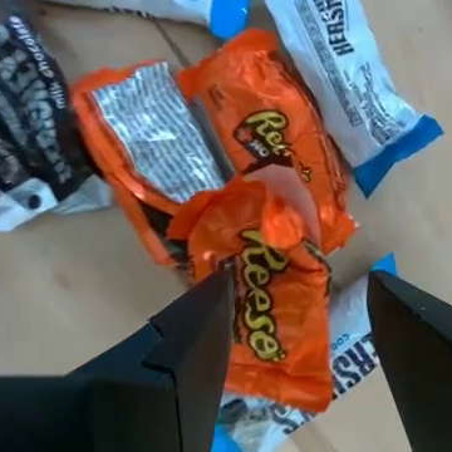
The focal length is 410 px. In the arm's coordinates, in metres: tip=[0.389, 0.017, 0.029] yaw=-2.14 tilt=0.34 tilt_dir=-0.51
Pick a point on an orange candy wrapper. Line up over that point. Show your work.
Orange candy wrapper: at (240, 225)
Spot straight below the gripper: (310, 286)
Error right in the image ≈ -0.021 m
Error up in the image ≈ 0.018 m
Image right, in the arm's axes = (cos(yaw), sin(yaw)) = (cos(-2.14), sin(-2.14)) = (-0.539, -0.842)
Image up, in the arm's axes = (-sin(yaw), cos(yaw)) = (0.842, -0.539)
Move = error right · image right + error up · image up = -0.021 · (-0.539, -0.842) + 0.018 · (0.842, -0.539) = (0.026, 0.008) m
Goal = tip + move = (0.389, 0.017) + (0.026, 0.008) = (0.415, 0.025) m
Distance to move = √(0.026² + 0.008²) = 0.027 m
Lined up before the move (within 0.02 m)? 0.027 ≥ 0.02, so no
